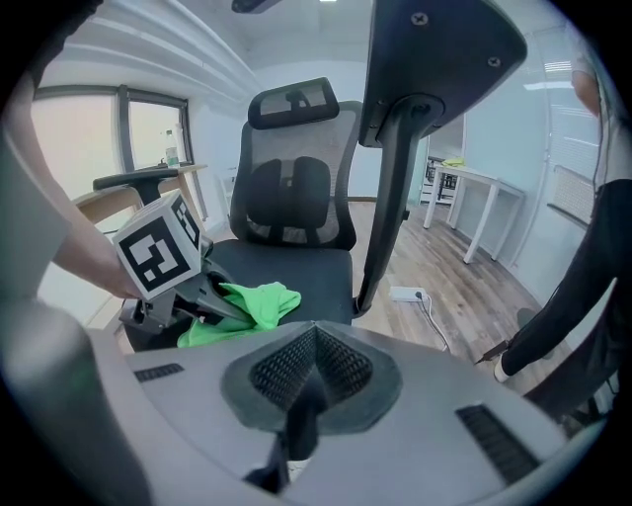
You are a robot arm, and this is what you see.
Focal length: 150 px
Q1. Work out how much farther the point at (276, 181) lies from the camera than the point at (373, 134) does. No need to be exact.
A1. 330mm

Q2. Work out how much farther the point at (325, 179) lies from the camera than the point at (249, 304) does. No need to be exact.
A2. 271mm

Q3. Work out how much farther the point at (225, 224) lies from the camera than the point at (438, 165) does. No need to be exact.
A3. 765mm

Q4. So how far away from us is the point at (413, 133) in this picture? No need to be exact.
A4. 101mm

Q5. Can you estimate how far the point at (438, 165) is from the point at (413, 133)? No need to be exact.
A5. 1965mm

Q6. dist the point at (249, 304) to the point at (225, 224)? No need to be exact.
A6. 2360mm

